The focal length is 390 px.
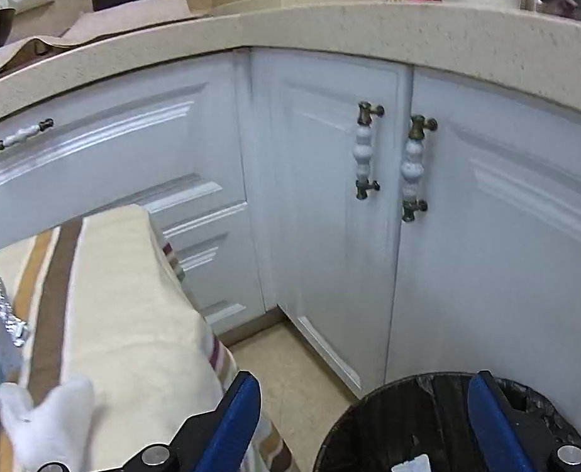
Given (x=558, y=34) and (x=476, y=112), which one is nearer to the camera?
(x=558, y=34)

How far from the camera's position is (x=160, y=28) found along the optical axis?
544 millimetres

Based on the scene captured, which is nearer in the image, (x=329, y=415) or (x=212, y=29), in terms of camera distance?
(x=212, y=29)

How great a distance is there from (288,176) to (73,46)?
457mm

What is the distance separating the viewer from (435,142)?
1.182ft

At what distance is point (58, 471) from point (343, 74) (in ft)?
1.540

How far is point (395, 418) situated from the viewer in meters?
0.368

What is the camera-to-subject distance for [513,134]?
276 mm

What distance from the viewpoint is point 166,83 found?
0.612m

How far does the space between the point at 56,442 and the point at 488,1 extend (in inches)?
34.34

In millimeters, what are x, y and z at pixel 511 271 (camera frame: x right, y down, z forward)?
(205, 30, 321)

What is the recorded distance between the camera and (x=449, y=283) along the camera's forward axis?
0.405m

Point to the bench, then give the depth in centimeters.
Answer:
(126, 316), 24.1 centimeters

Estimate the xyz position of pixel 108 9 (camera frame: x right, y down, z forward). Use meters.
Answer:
(-0.425, -0.504, 0.685)

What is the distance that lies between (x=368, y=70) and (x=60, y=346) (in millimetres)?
396

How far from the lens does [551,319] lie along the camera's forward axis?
0.289 metres

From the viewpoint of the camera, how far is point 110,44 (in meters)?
0.517

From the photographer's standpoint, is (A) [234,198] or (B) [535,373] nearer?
(B) [535,373]
